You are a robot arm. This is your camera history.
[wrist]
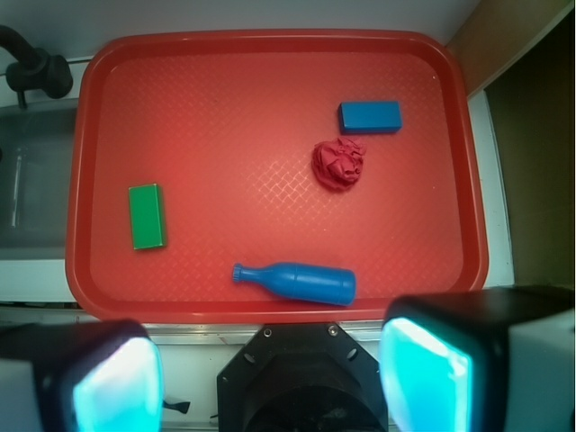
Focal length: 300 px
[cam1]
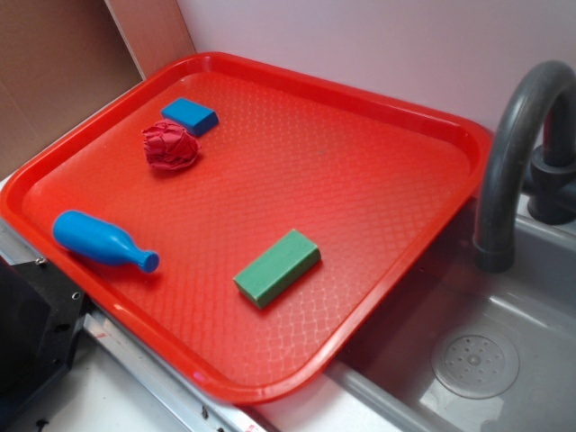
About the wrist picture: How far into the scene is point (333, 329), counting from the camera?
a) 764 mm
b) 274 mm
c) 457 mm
b

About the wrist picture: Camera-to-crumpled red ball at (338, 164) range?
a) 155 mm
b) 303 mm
b

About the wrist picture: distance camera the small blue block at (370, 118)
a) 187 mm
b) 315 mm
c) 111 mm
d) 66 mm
b

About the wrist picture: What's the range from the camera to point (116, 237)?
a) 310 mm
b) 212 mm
a

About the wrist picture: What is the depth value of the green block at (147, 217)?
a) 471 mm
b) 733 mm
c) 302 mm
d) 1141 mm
c

